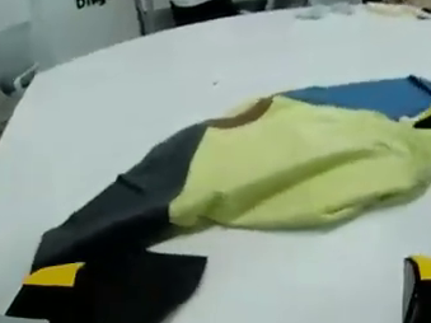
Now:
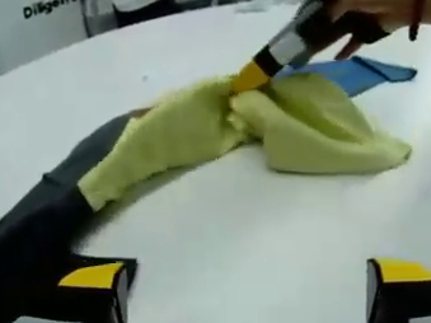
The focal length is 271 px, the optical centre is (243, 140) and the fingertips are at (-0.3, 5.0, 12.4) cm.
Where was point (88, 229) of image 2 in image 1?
[162, 230]
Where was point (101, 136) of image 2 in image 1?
[178, 143]
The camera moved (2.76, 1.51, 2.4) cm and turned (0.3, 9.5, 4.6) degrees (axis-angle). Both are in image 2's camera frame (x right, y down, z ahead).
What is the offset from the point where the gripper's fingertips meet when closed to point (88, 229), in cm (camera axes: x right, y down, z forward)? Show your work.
Match in image 1: (162, 230)
Lens distortion: too large to triangulate
Estimated depth ~ 20.0 cm
Right of the camera ~ -13.6 cm
Down from the camera ~ 7.8 cm
From the fingertips = (right, down, depth) - fingertips = (-13.6, 7.8, 20.0) - (-0.3, 5.0, 12.4) = (-13.3, 2.8, 7.6) cm
Is that point where the fingertips would close? no
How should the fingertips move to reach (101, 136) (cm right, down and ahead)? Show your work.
Match in image 1: (178, 143)
Lens distortion: too large to triangulate
Estimated depth ~ 29.3 cm
Right of the camera ~ -17.1 cm
Down from the camera ~ -0.5 cm
From the fingertips = (right, down, depth) - fingertips = (-17.1, -0.5, 29.3) - (-0.3, 5.0, 12.4) = (-16.8, -5.5, 16.9) cm
Is that point where the fingertips would close? no
